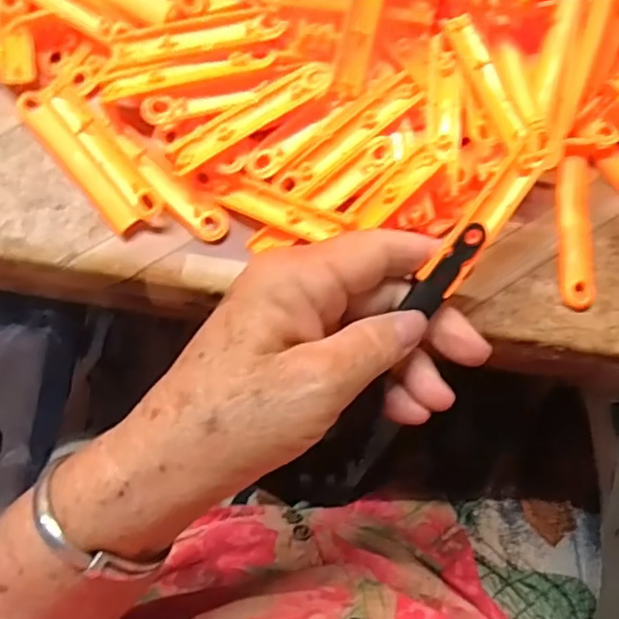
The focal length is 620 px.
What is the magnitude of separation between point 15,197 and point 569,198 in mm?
249

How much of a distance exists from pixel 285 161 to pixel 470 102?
84 millimetres

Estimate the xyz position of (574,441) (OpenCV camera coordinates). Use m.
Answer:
(0.181, 0.091, 0.409)

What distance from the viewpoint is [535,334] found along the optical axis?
275 millimetres

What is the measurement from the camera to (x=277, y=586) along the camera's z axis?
30.0 cm

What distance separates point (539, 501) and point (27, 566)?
12.60 inches

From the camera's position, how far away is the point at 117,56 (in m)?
0.277

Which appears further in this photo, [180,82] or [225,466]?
[180,82]

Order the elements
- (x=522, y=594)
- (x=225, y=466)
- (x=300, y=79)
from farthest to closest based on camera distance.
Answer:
(x=522, y=594)
(x=300, y=79)
(x=225, y=466)

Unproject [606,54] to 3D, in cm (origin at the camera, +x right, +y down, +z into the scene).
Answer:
(13.6, -11.6, 28.4)

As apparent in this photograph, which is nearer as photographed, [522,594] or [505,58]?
[505,58]

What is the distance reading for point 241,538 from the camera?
358 millimetres

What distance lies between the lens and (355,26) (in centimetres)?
26.5

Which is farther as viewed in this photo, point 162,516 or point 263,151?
point 263,151

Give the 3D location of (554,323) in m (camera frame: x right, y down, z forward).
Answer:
(0.111, 0.007, 0.276)

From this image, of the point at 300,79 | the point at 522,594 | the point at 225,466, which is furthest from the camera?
the point at 522,594

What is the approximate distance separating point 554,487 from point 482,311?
19.6 centimetres

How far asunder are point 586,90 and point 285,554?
0.291 m

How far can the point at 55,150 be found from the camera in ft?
0.916

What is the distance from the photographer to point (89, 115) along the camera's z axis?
27.9 centimetres

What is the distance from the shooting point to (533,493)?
1.325ft

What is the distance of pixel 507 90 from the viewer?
0.285m

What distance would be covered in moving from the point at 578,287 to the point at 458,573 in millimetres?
214
